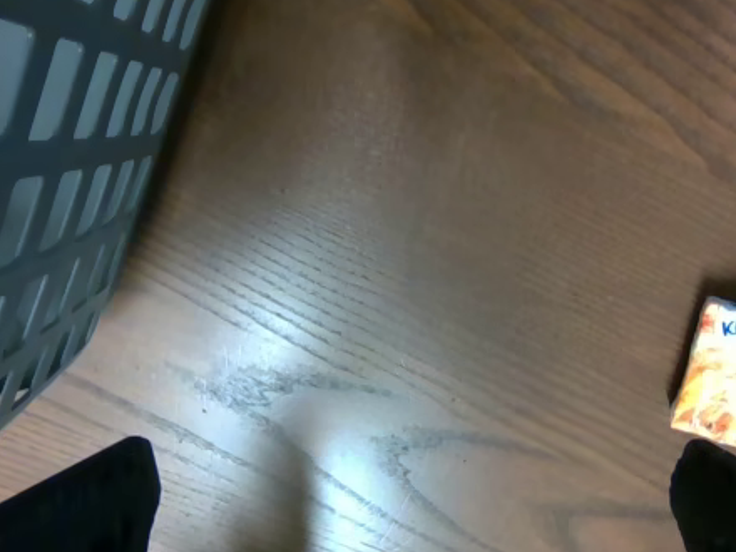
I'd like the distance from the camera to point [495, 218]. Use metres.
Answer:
The camera is 0.286 metres from point [495, 218].
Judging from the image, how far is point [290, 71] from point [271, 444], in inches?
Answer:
Somewhere around 8.1 inches.
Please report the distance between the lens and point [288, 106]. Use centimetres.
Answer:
Approximately 27.9 centimetres.
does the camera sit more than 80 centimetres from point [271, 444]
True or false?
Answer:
False.
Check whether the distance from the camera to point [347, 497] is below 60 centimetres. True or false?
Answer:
True.
